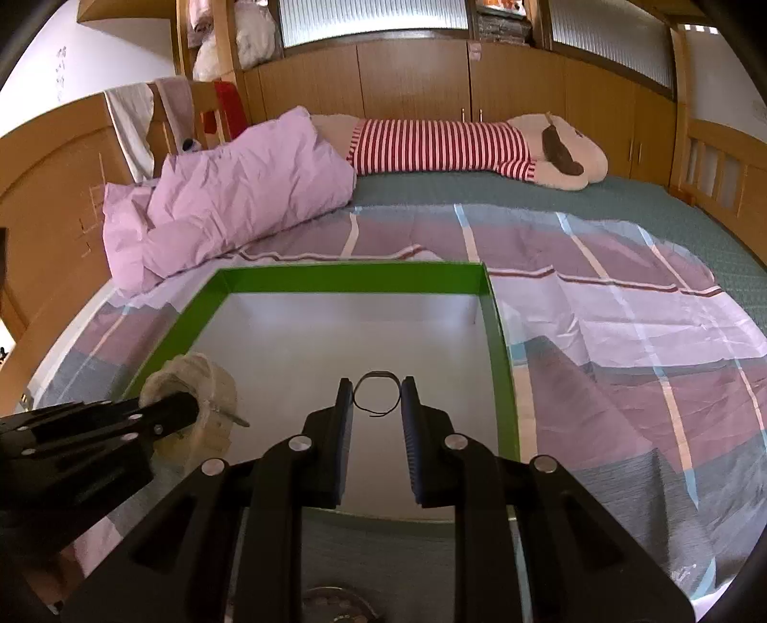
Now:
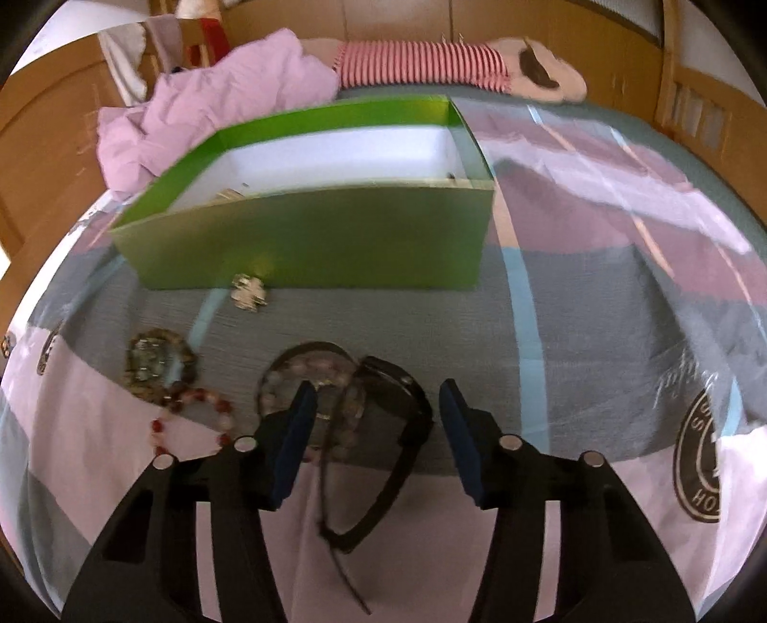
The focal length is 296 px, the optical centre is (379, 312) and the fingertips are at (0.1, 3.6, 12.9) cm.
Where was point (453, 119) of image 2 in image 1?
[483, 287]
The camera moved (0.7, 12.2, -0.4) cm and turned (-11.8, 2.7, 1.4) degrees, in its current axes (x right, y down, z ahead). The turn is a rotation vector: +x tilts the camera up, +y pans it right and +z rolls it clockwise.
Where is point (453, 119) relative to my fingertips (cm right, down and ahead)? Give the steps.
Match in image 1: (483, 287)
Lens distortion: too large to triangulate
Depth by eye ~ 22.1 cm
Right of the camera ~ 6.7 cm
Down from the camera ~ -17.6 cm
Offset = (right, down, depth) - fingertips = (6.7, -17.6, 22.1) - (0.1, 3.6, 12.9) = (6.6, -21.2, 9.2) cm
Is that point where the fingertips would close? no
